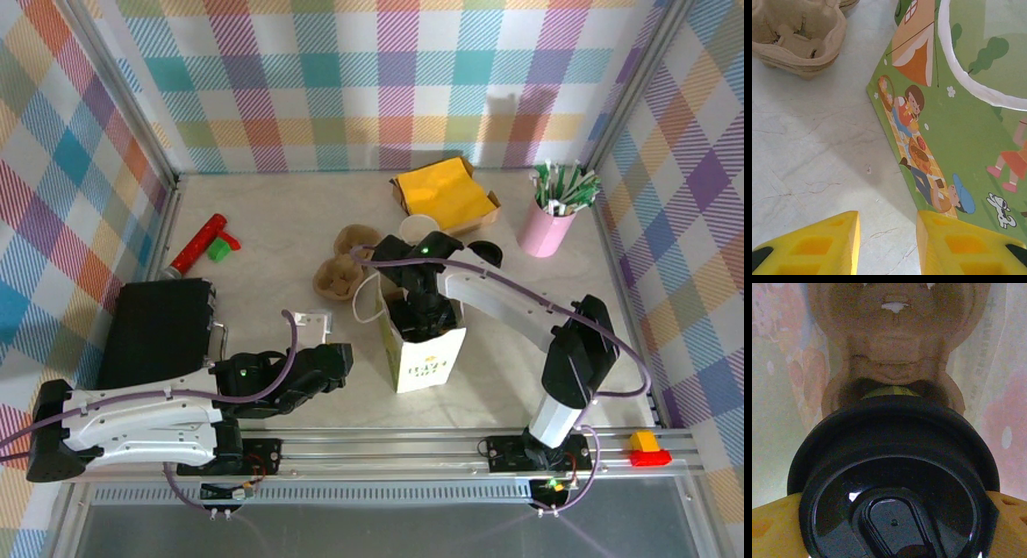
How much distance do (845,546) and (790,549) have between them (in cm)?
2.0

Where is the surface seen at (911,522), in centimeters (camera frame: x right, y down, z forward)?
(0.8, 3.7, 8.1)

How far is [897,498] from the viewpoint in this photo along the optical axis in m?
0.078

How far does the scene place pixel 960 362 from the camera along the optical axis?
0.175 meters

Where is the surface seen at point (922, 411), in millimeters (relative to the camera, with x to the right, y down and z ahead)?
(12, -3, 84)

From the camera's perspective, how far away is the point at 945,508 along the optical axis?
80mm

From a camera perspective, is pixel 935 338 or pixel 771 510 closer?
pixel 771 510

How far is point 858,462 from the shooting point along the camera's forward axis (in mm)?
71

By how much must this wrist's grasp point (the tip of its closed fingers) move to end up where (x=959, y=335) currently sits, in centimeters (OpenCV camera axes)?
(4.2, -8.9, 5.0)

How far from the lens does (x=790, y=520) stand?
0.073 metres

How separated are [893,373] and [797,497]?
0.097 meters

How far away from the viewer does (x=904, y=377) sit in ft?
0.498

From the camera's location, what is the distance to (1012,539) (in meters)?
0.065

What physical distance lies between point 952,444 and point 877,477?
3.0cm

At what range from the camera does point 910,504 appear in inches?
3.09

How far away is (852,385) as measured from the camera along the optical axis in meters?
0.159

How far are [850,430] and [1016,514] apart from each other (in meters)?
0.062

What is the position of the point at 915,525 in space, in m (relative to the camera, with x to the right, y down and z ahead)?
(0.010, 0.038, 0.081)

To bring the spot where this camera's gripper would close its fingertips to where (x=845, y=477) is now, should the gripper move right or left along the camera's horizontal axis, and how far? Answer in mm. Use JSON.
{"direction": "left", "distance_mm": 18}

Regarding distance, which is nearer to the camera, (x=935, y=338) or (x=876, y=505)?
(x=876, y=505)

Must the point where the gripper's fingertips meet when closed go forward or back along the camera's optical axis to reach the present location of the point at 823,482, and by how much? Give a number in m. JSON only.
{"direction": "back", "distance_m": 0.019}

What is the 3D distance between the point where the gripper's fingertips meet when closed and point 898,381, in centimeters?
8.6

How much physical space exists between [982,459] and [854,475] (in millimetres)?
52

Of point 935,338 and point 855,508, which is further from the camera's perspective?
point 935,338

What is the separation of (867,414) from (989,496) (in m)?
0.055
